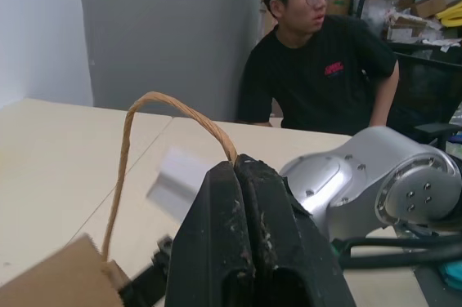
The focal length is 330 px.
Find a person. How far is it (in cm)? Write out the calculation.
Location: (319, 55)
Endpoints: (266, 34), (393, 52)
Apparent size = √((393 − 266)² + (52 − 34)²) = 128 px
True size ≈ 38.9 cm
Distance from the camera = focal length × true size / apparent size = 330 × 38.9 / 128 = 100.3 cm
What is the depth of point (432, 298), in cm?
31.8
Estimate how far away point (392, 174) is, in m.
0.188
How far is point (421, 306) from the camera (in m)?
0.311
